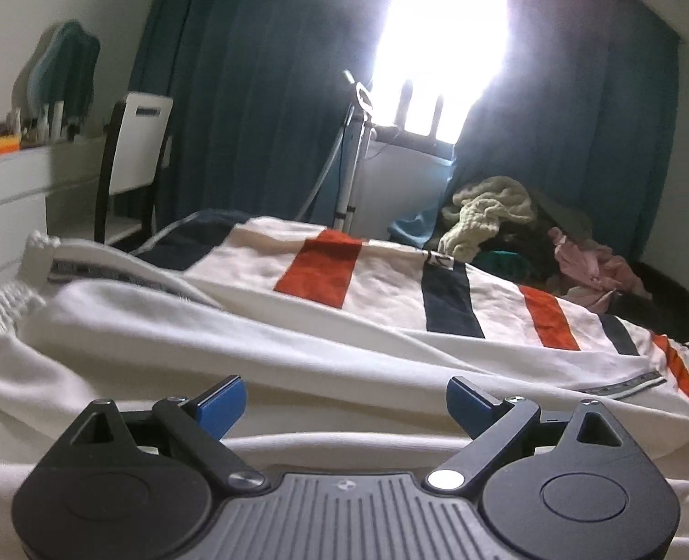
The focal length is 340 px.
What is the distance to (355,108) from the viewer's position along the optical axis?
126.1cm

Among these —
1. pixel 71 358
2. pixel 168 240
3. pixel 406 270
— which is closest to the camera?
pixel 71 358

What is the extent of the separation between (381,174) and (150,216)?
106.7 cm

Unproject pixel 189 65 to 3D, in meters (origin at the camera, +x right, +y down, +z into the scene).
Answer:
(-0.798, -1.118, 1.390)

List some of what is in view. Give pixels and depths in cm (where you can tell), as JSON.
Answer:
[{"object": "bright window", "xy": [440, 52]}, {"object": "white dresser", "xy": [19, 180]}, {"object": "white chair", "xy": [131, 152], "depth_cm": 97.2}, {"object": "striped bedspread", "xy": [316, 267], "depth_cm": 50.7}, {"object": "white garment", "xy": [214, 346]}]

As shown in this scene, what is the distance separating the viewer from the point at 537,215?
1.338 m

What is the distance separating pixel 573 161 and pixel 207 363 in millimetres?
1900

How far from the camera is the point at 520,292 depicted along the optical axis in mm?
602

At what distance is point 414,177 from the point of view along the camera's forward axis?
1587 mm

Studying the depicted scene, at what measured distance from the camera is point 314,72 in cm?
140.6

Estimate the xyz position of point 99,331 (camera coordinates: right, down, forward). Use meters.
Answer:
(-0.170, 0.033, 0.193)

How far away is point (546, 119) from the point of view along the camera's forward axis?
53.68 inches

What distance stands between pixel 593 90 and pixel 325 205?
1.596m

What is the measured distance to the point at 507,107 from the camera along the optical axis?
135.9 cm

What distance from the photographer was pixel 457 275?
24.03 inches

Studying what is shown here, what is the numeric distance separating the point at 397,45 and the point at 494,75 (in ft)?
1.651

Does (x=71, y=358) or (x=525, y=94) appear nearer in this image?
(x=71, y=358)

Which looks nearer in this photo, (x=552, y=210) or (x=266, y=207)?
(x=552, y=210)
